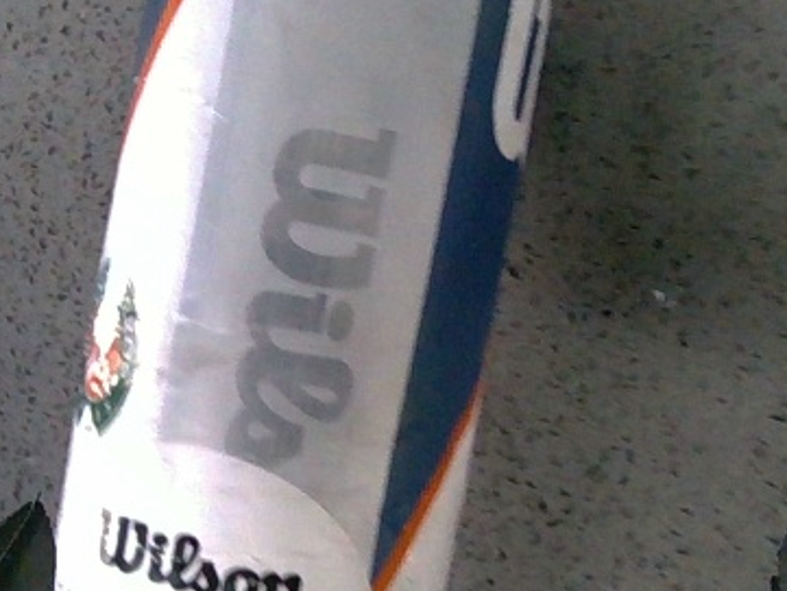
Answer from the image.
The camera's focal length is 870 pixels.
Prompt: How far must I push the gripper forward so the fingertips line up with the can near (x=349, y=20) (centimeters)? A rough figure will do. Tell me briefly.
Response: The axial distance from the jaws to the can near (x=349, y=20) is 5 cm.

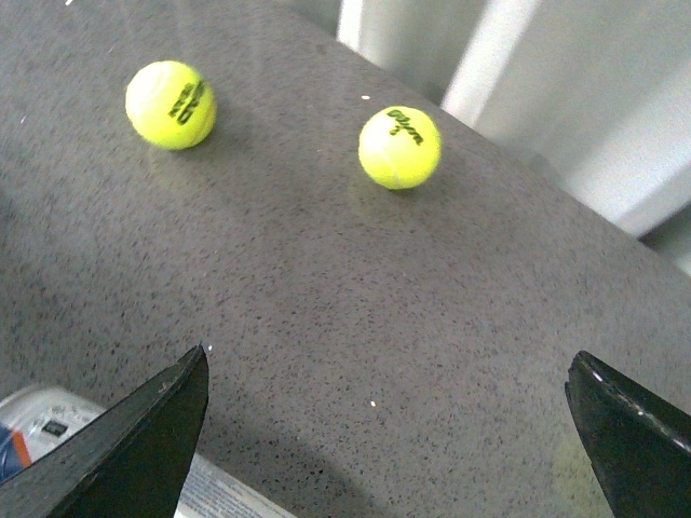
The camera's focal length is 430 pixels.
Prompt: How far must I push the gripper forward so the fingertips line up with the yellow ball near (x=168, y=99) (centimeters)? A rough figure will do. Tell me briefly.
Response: The axial distance from the jaws to the yellow ball near (x=168, y=99) is 27 cm.

